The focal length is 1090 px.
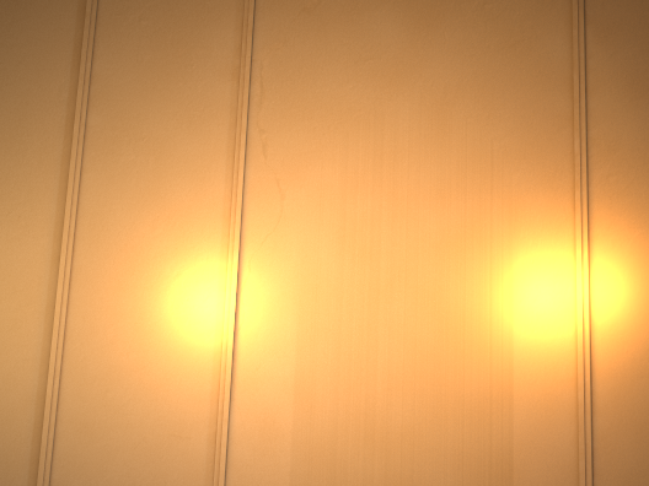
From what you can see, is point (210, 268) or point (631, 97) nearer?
point (631, 97)

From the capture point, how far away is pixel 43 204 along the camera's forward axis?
4418mm

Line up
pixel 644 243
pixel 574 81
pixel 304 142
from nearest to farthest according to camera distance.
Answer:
pixel 644 243
pixel 574 81
pixel 304 142

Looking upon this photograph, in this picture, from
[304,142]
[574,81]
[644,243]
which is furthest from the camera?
[304,142]

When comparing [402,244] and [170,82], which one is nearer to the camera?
[402,244]

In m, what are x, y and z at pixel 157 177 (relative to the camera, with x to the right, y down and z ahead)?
(-0.68, -0.27, 4.48)

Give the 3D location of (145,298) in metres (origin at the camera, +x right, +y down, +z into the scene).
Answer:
(-0.71, 0.22, 4.34)

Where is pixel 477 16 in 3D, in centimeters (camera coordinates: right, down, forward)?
(61, -91, 440)

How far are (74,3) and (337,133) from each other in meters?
1.26

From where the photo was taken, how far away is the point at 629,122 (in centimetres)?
397

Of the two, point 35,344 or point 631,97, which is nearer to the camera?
point 631,97

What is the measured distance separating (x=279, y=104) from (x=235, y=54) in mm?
302

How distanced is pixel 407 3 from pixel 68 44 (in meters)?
1.42

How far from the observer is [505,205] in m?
4.12

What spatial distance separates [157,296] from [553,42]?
1838mm

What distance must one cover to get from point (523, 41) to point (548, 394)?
1.40 m

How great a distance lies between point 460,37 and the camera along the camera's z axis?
4.40 meters

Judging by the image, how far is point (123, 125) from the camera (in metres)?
4.54

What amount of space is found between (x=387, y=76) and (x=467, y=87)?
0.34 m

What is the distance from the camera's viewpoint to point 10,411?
418 centimetres

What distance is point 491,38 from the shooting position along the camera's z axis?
4.34 metres

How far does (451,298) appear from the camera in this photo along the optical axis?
4.10 meters

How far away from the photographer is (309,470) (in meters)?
4.07
